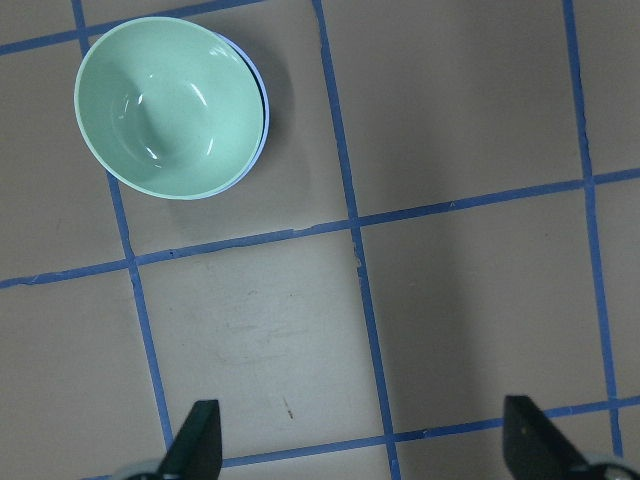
depth at point <322, 362>: 50 cm
depth to point <59, 185>: 49 cm
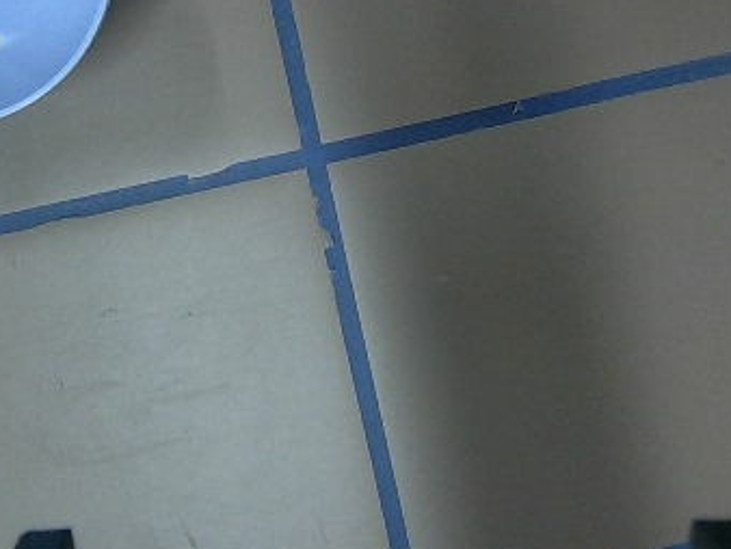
depth at point <83, 150>: 49 cm
depth to point <238, 362>: 51 cm
